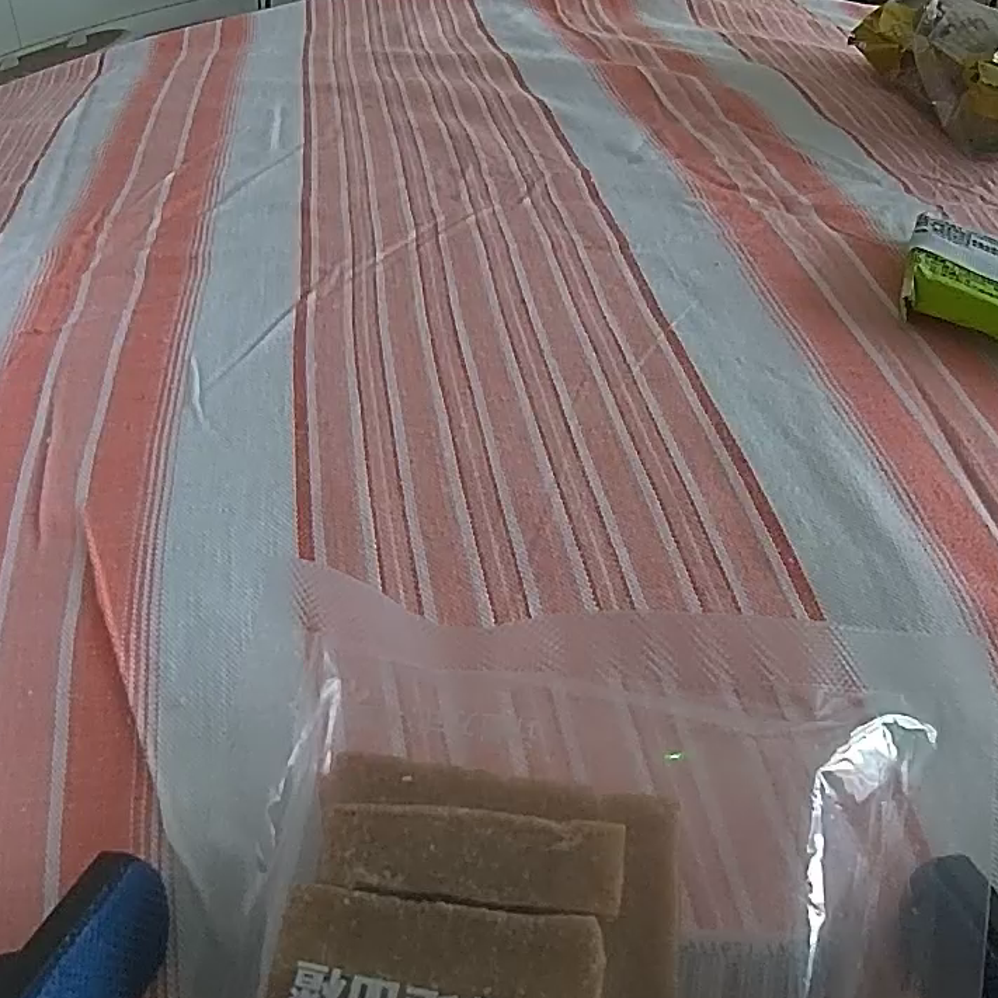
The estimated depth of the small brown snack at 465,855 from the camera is 85 mm.
